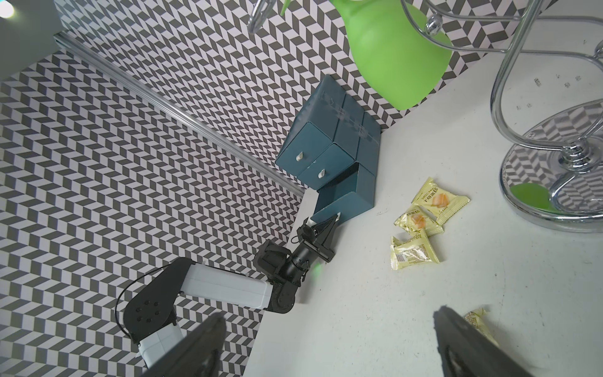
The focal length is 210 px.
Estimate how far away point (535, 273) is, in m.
0.219
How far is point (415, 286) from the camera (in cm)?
31.5
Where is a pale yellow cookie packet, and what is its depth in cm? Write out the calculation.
Position in the image: (413, 252)
Endpoints: (390, 252), (430, 246)
Apparent size = √((430 - 390)² + (252 - 246)²) = 40 px
Physical size ≈ 6.3 cm
Distance = focal length · physical size / apparent size = 210 · 6.3 / 40 = 33.1 cm
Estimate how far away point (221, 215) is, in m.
0.849
